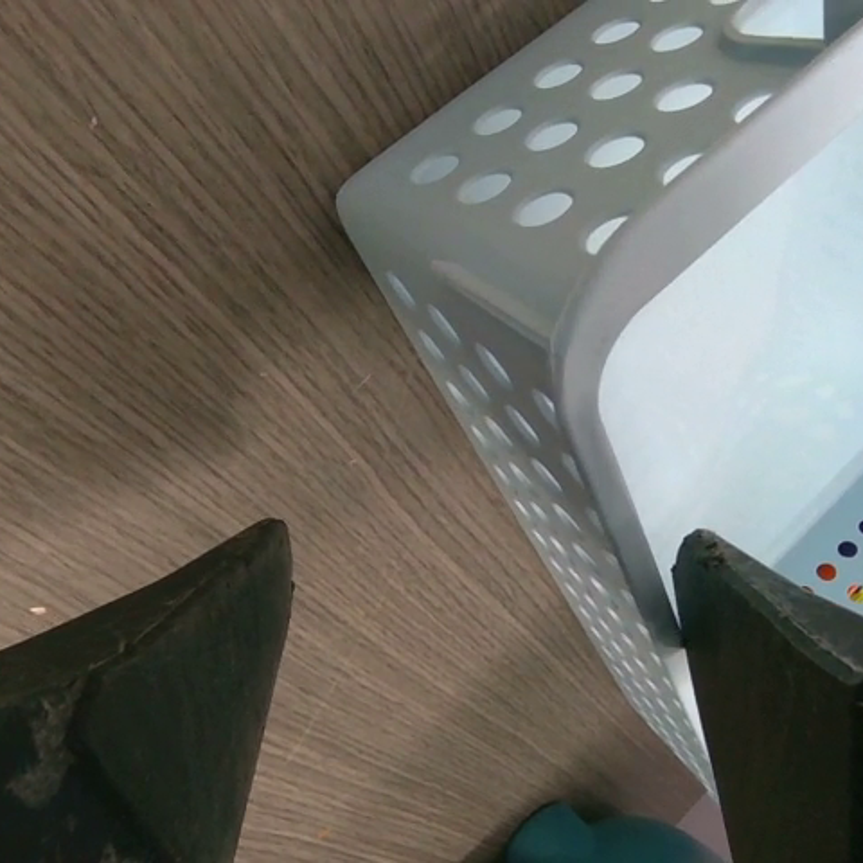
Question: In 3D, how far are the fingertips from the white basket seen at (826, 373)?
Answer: About 7.9 inches.

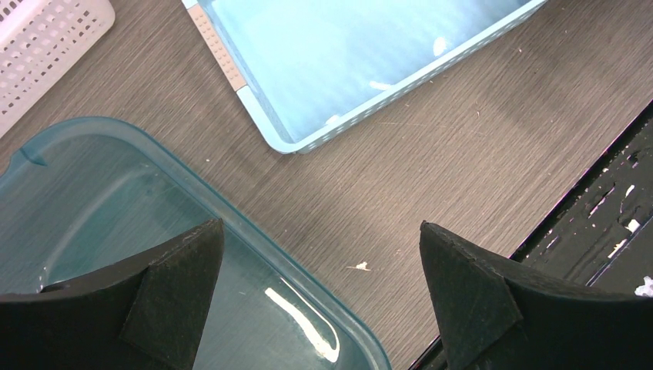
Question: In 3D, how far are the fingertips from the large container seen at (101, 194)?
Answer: About 11.8 inches.

